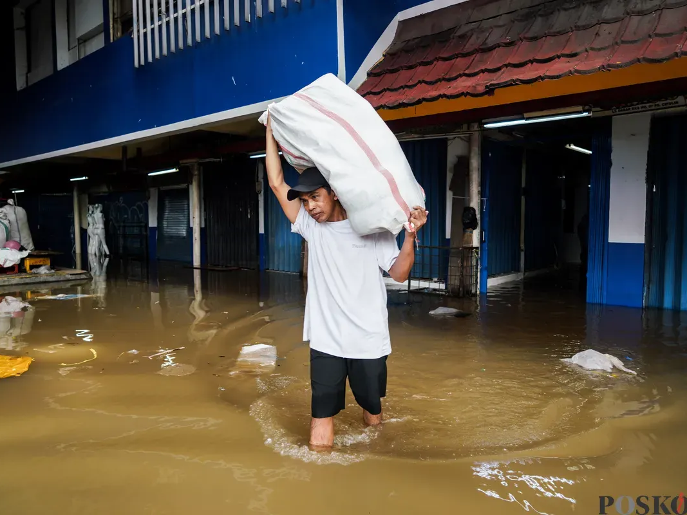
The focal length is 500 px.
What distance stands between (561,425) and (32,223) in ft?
81.5

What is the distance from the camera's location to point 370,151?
2520 mm

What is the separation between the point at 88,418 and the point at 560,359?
13.0 feet

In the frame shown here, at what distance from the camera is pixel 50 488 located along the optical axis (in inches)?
96.1

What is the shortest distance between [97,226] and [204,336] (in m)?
11.8

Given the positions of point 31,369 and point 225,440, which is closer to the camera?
point 225,440

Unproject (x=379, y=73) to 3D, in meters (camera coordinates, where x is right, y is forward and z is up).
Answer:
(0.40, 5.59, 2.05)

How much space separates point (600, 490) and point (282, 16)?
19.1 feet

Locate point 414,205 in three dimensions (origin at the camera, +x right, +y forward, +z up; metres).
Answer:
(0.36, 2.56, 0.27)

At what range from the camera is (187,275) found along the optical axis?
39.4 ft

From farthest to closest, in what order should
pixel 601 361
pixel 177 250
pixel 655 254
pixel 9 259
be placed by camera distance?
1. pixel 177 250
2. pixel 9 259
3. pixel 655 254
4. pixel 601 361

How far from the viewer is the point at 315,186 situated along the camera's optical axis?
258 centimetres

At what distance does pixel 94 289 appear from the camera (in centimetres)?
973

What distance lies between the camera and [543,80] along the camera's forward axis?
4.15 m

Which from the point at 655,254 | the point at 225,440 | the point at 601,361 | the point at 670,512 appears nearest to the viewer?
the point at 670,512

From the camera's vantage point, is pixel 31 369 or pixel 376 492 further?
pixel 31 369

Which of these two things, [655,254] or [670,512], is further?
[655,254]

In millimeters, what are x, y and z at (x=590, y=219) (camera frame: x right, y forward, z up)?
(3673, 7462, 569)

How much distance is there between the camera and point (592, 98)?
4.86 m

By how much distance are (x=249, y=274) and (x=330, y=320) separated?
968cm

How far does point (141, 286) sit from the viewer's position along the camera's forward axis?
33.4ft

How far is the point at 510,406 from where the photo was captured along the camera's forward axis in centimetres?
352

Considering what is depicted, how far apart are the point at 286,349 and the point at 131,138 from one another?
539cm
